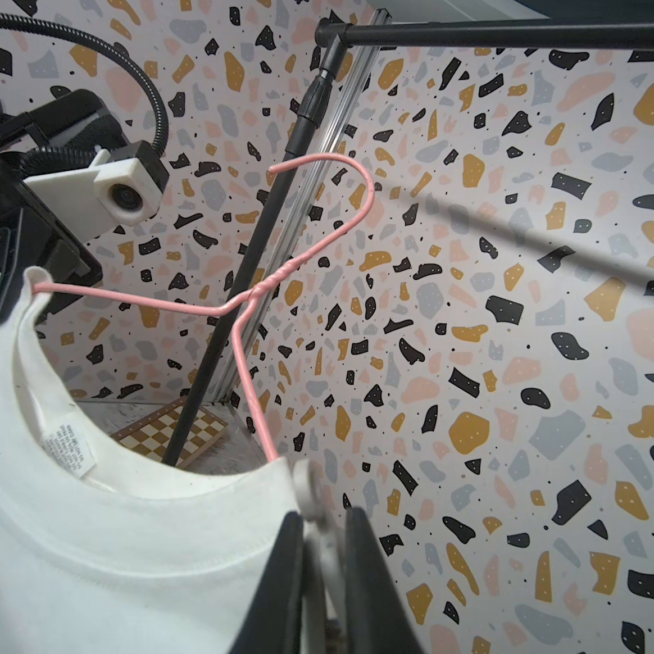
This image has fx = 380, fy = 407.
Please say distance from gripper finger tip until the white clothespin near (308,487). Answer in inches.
0.4
